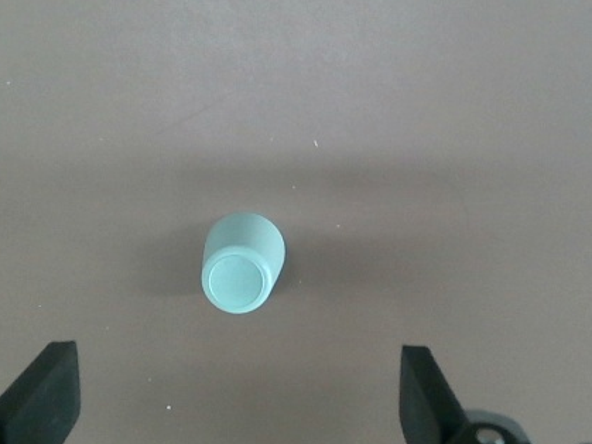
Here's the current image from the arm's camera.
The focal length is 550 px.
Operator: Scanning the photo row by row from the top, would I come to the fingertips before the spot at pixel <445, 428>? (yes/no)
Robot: yes
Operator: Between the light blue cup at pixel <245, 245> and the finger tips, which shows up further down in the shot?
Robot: the finger tips
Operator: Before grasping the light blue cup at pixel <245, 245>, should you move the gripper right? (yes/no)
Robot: no
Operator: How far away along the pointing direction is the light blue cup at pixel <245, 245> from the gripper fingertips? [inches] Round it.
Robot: 11 inches
